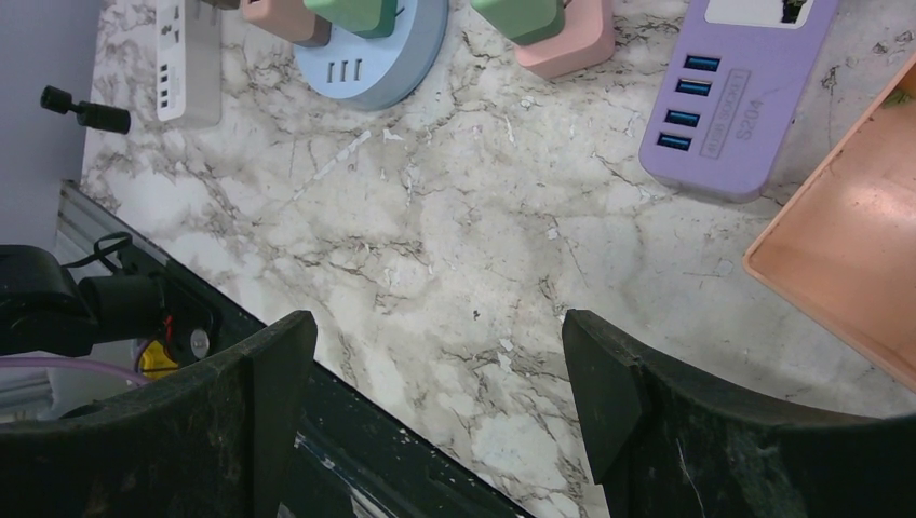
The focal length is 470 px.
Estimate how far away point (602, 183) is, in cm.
23.5
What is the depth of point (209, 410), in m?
0.084
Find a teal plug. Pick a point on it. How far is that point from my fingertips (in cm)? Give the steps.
Where the fingertips would meet: at (439, 320), depth ≈ 14.9 cm
Teal plug: at (536, 26), depth ≈ 20.6 cm
Forward = object depth - fingertip depth = 20.6 - 14.9 = 5.7 cm
Right of the fingertips ≈ 4.0 cm
Down from the fingertips ≈ -12.3 cm
Total distance = sqrt(forward^2 + right^2 + down^2) = sqrt(5.7^2 + 4.0^2 + (-12.3)^2) = 14.1 cm
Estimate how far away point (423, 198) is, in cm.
29.5
